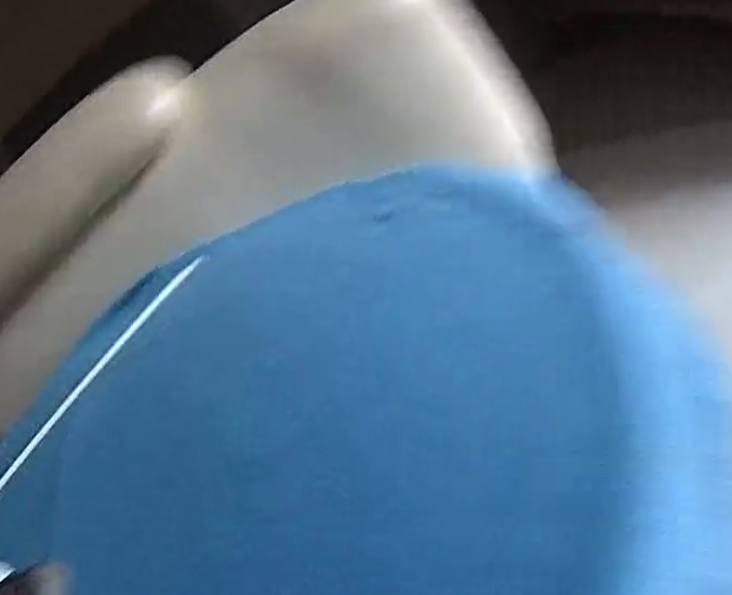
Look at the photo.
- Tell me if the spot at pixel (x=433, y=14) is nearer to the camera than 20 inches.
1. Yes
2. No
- 2
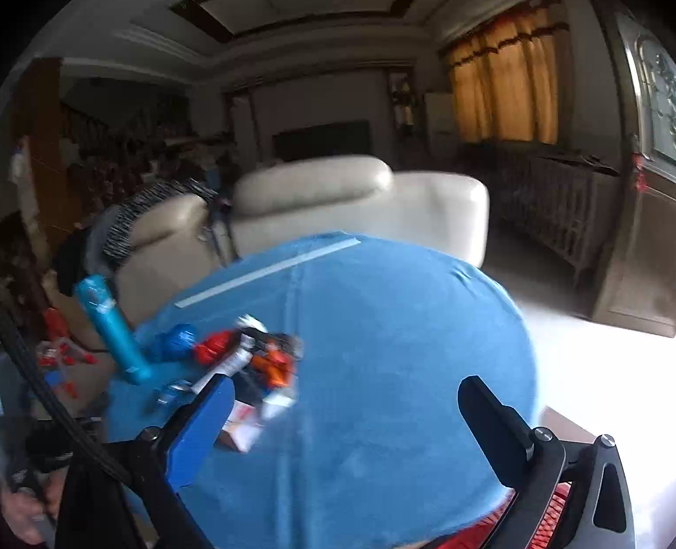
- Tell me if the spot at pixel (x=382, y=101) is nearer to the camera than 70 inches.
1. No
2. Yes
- 1
